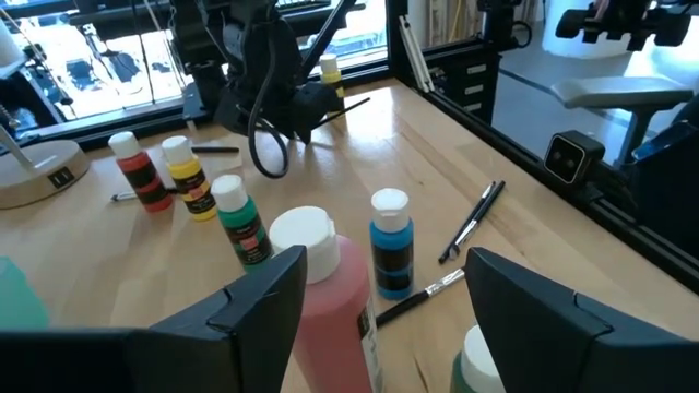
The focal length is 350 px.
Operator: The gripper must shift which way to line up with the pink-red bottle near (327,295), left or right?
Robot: Left
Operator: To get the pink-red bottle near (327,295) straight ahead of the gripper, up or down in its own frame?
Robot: Down
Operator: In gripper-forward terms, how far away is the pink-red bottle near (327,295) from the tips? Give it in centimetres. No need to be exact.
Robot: 3 centimetres
